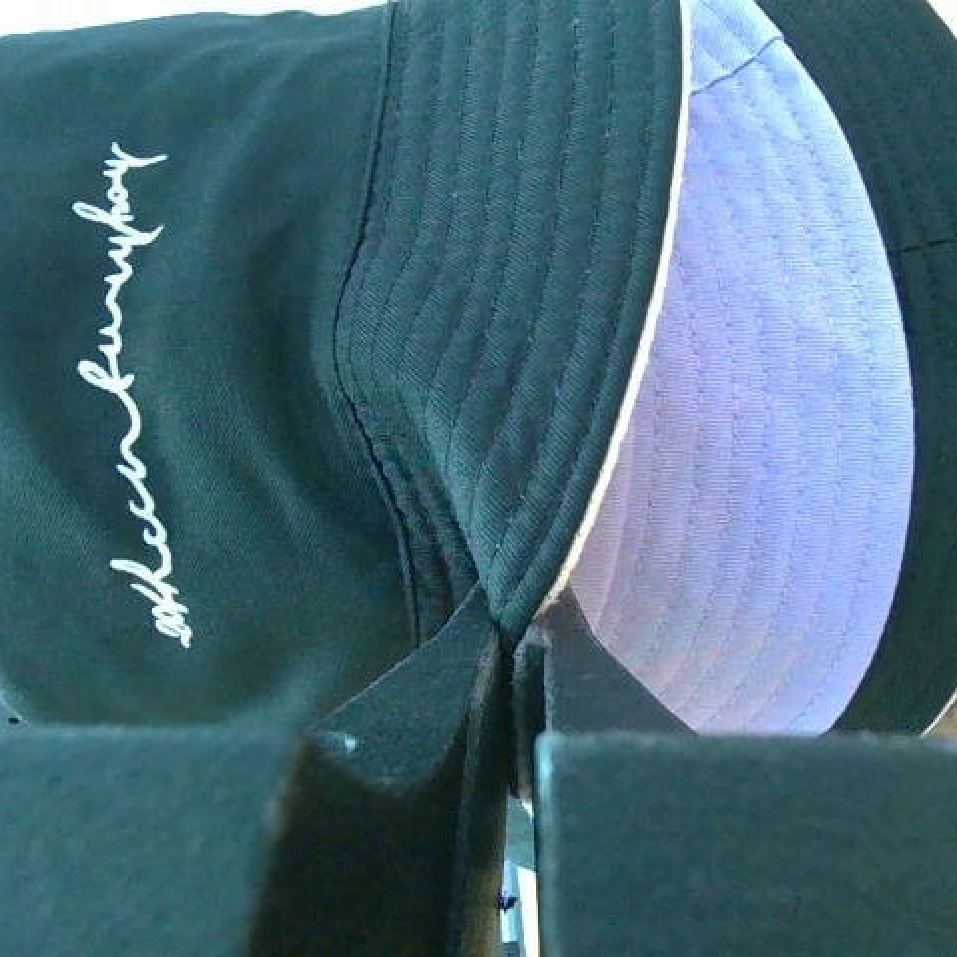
aligned with the black brim at [886, 60] within 3.8 cm? Write 1 for yes and 0 for no.
=> 0
How far away along the pointing direction is the black brim at [886, 60] from the gripper fingertips? Round it.
=> 8 cm
